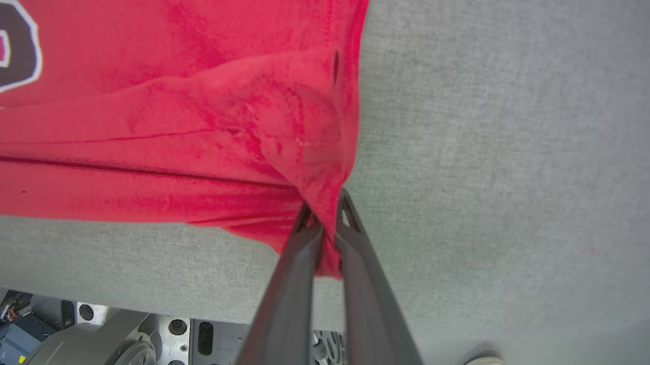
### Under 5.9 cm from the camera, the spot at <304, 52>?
no

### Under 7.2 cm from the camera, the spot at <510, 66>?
no

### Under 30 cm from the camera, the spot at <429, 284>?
yes

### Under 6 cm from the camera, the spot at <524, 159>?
no

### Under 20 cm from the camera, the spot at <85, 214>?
yes

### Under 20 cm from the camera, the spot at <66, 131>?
yes

